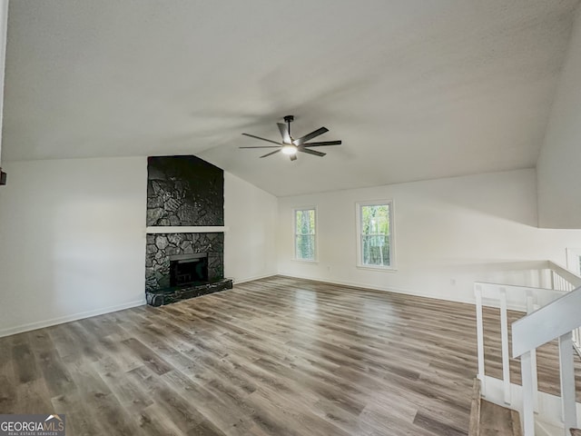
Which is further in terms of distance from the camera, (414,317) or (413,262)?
(413,262)

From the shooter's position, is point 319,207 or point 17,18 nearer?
point 17,18

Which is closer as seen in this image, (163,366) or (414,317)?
(163,366)

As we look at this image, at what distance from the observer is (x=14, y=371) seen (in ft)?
9.09

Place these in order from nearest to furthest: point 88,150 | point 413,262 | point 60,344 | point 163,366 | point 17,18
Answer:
point 17,18, point 163,366, point 60,344, point 88,150, point 413,262

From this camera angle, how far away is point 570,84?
238cm

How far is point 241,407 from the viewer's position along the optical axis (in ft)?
7.30

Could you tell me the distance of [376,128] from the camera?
3922 mm

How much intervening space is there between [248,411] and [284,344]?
120 cm

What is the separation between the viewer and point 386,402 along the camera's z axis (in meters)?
2.25

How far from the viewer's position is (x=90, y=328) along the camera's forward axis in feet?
12.9

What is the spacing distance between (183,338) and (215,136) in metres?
3.14

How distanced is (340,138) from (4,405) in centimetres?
483

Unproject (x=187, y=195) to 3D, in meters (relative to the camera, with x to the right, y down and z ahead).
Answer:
(-2.31, -0.50, 5.98)

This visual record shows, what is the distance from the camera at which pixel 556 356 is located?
298 cm

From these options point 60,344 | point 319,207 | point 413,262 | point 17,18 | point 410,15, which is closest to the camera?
point 17,18

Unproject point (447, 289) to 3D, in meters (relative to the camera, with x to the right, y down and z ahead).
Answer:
(3.02, 1.37, 5.14)

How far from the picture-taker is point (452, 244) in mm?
5109

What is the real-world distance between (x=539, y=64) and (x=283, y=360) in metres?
3.87

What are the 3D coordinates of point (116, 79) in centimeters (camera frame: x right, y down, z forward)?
(-143, -114, 219)

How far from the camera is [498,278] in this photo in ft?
15.3

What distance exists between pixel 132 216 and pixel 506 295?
5.65m

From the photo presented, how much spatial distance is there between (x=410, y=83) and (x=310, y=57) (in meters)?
1.22
